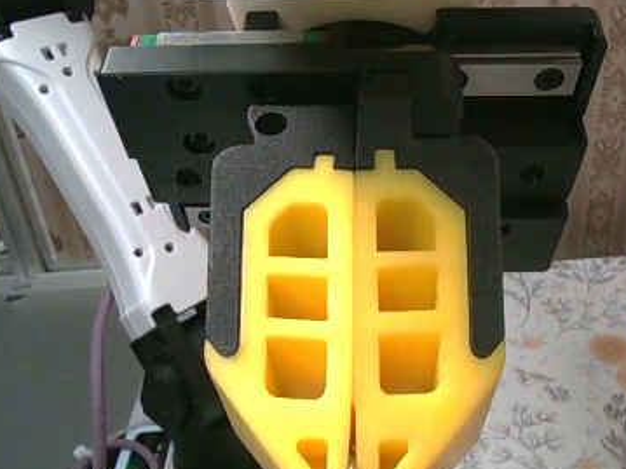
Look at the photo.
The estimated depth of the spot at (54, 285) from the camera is seventy-four centimetres.
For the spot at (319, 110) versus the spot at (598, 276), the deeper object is the spot at (598, 276).
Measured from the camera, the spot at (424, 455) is eleven centimetres away.
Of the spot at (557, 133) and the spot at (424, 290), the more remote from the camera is the spot at (557, 133).
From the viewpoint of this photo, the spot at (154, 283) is forty centimetres away.
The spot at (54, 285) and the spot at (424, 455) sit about seventy centimetres from each other.
